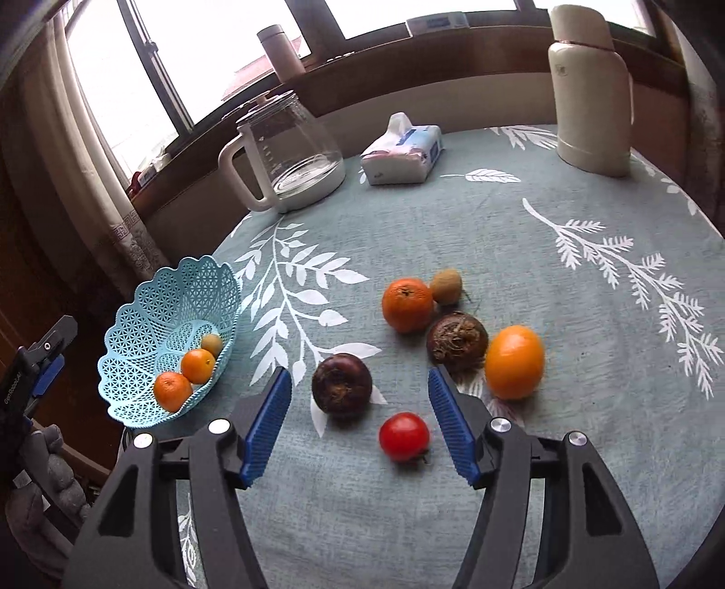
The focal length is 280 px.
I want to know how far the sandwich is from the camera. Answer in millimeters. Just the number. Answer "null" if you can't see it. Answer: null
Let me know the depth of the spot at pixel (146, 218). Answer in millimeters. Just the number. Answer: 806
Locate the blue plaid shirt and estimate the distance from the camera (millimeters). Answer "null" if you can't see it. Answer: null
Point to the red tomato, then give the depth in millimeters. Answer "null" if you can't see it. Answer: (404, 436), 138 millimetres
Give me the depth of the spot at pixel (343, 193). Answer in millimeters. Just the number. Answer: 422
